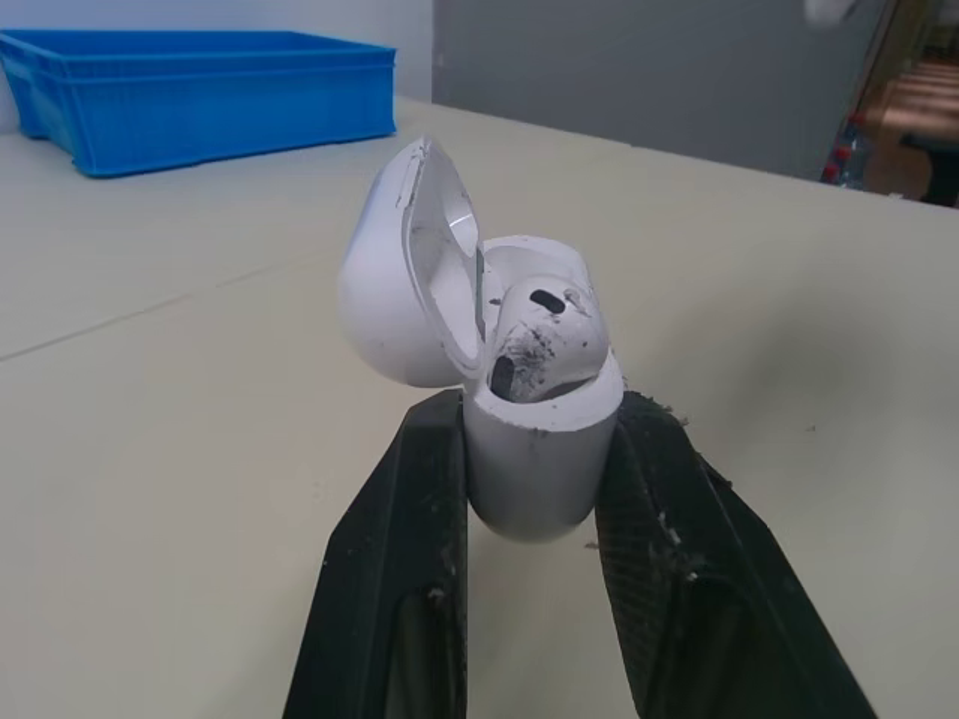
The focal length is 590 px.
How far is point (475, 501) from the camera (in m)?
0.08
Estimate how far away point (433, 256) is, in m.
0.08
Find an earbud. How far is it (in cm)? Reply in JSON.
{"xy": [550, 345], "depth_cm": 6.9}
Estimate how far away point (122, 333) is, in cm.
24.7
